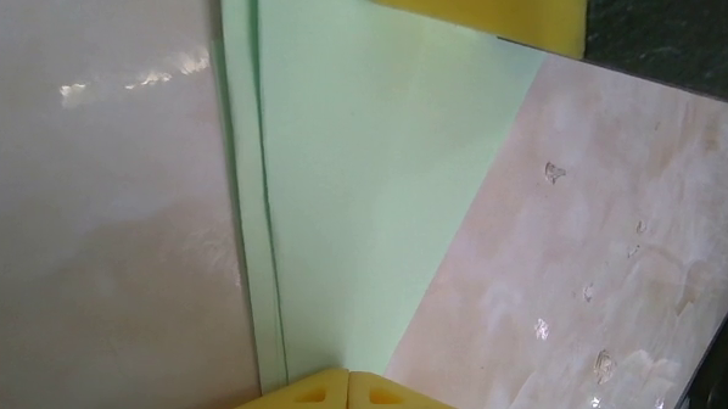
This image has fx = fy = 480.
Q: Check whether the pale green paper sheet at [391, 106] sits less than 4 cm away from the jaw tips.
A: No.
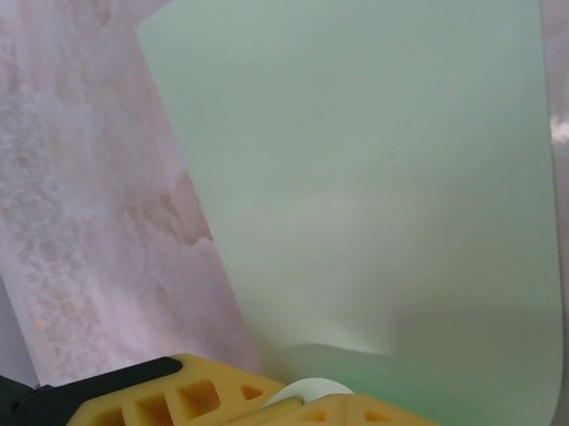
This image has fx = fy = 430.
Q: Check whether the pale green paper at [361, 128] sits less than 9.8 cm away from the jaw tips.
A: Yes.
